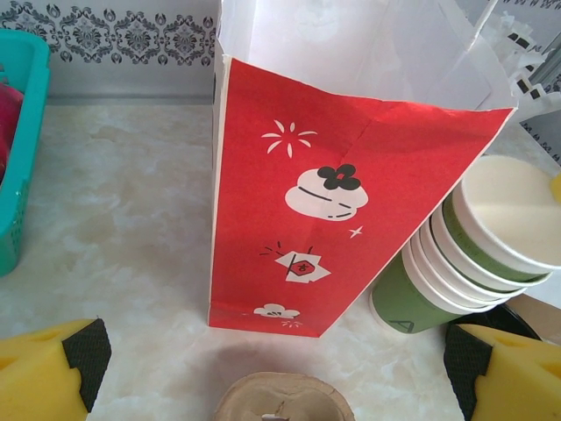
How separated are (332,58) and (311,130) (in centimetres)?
21.5

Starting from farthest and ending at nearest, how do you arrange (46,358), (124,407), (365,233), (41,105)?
(41,105)
(124,407)
(365,233)
(46,358)

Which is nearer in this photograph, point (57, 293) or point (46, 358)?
point (46, 358)

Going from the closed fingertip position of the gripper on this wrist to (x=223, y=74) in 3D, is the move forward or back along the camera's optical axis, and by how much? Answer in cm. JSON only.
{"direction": "forward", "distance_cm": 2.5}

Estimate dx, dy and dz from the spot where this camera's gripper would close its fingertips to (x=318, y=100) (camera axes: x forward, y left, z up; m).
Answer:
(0.027, -0.015, 0.074)

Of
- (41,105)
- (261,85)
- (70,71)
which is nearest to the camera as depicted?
(261,85)

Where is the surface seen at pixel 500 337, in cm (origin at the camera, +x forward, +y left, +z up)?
(8.2, -5.4, -3.0)

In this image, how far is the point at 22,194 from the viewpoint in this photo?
24.8 cm

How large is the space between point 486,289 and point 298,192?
17.3 cm

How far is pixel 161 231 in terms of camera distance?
0.369 meters

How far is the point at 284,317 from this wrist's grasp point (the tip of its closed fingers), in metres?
0.210

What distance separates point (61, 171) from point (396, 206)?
37.2cm

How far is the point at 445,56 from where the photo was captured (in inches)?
7.31

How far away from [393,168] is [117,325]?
10.73 inches

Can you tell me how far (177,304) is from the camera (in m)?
0.327

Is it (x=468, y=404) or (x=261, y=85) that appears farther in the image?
(x=261, y=85)

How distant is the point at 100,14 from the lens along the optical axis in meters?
0.411

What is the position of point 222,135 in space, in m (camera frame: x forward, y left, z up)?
(0.141, 0.021, 0.032)

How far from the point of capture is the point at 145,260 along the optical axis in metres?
0.345

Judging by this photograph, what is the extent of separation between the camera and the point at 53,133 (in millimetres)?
415

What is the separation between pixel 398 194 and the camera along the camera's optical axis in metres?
0.167

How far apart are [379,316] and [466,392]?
278 millimetres

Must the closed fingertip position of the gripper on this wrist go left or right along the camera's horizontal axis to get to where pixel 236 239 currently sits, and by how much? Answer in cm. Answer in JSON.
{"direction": "left", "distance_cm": 2.3}

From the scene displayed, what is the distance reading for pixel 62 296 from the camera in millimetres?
309

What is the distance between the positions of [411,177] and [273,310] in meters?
0.166

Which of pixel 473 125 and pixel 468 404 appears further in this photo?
pixel 473 125

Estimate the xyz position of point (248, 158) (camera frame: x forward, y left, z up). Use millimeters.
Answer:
(151, 11, 24)
